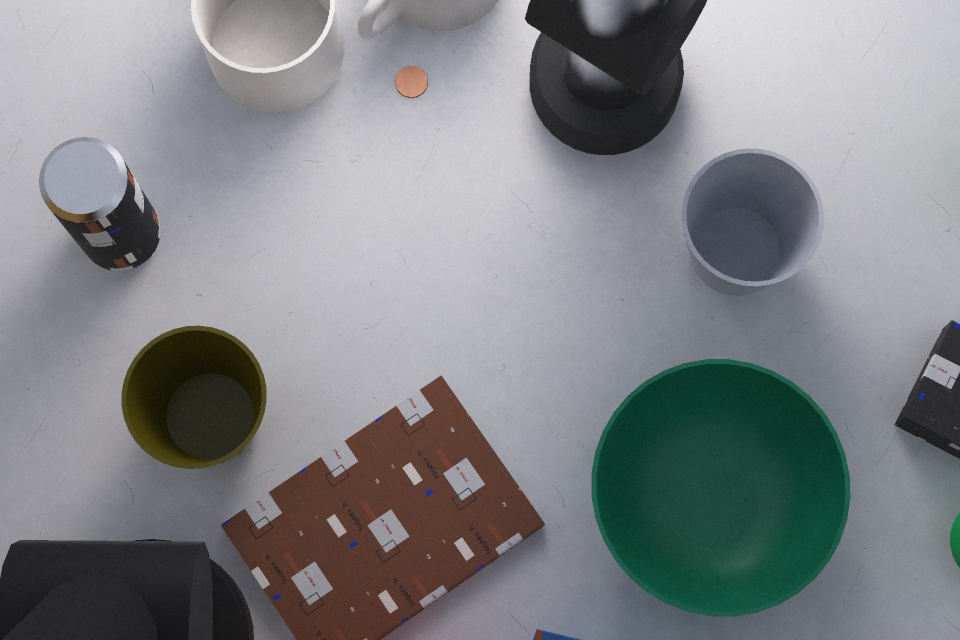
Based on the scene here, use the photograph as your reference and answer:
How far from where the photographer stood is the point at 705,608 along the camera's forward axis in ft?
4.070

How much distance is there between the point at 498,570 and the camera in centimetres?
129.5

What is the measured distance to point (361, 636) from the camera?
127.6 cm

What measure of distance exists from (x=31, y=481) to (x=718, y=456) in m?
0.442

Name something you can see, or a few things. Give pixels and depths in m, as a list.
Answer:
- can (100, 203): 1.208 m

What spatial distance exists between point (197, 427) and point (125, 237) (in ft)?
0.441

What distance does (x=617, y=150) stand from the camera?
52.72 inches

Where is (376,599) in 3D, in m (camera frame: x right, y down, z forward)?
(-0.065, 0.176, 1.281)

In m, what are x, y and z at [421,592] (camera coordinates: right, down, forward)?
(-0.037, 0.172, 1.281)

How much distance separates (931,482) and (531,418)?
26.0cm

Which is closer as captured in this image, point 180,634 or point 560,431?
point 180,634

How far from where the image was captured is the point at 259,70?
1279 mm

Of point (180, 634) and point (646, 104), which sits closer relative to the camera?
point (180, 634)

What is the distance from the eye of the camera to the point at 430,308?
1331mm

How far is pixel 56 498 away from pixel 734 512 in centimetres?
43.5

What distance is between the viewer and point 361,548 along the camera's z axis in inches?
50.68

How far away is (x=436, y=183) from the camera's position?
1.348m
